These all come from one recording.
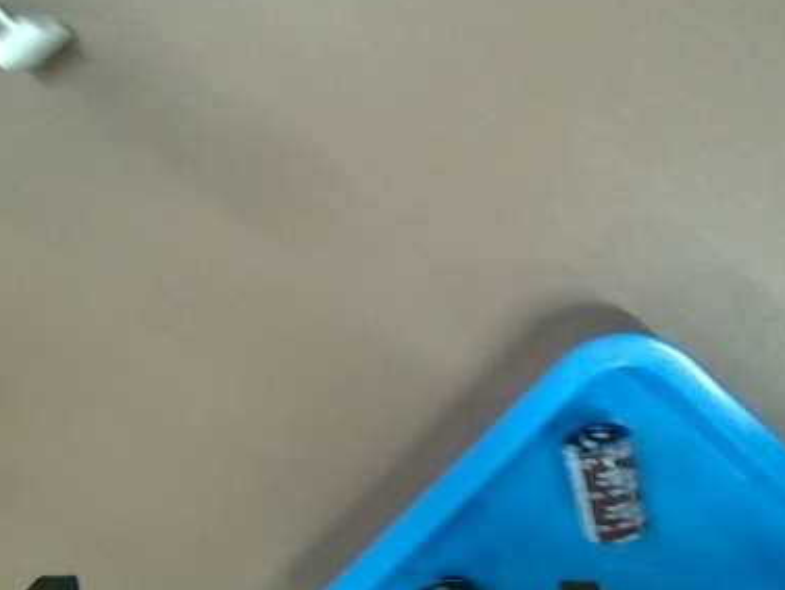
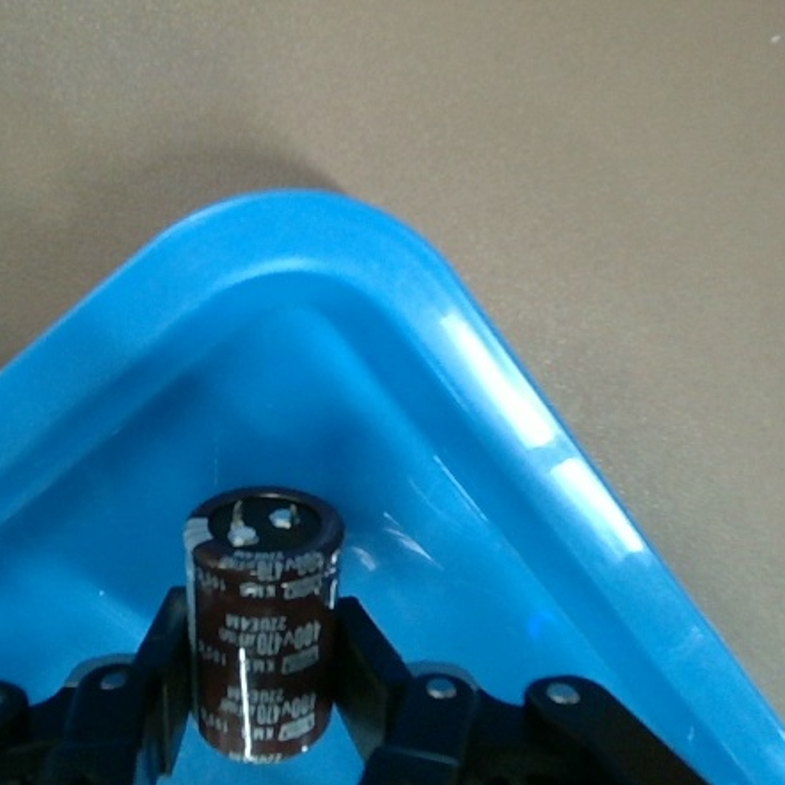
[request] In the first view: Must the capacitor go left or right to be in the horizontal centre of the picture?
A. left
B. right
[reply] A.
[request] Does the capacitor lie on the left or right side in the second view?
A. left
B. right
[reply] A.
